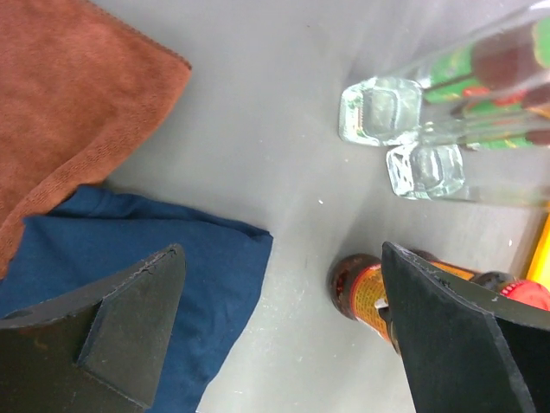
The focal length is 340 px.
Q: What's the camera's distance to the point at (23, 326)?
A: ~0.061 metres
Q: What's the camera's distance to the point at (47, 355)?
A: ~0.065 metres
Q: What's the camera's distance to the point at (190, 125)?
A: ~0.284 metres
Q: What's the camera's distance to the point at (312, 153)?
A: ~0.323 metres
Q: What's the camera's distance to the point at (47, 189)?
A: ~0.225 metres
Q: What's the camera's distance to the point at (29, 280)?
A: ~0.203 metres
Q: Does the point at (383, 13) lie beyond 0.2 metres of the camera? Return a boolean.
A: True
